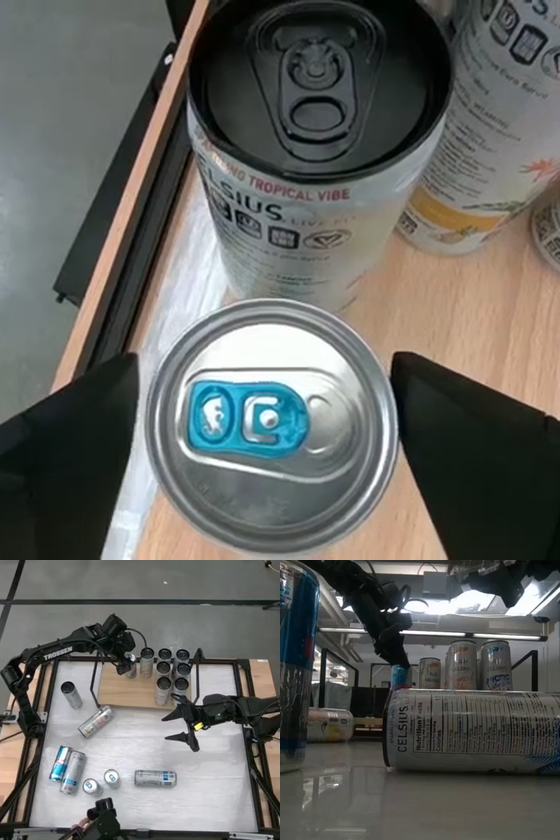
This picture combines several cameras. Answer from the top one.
Question: Estimate the distance between the camera and the black-topped can at (316,132).
Answer: Roughly 102 millimetres from the viewpoint.

Question: I want to know how far the blue-tab can at (266,427) is from the black-topped can at (316,132).
Answer: roughly 60 millimetres

Question: Let me know the depth of the blue-tab can at (266,427).
Answer: 103 millimetres or so.

Question: Under 70 millimetres from the camera, the spot at (205,348)? True or false?
Answer: false

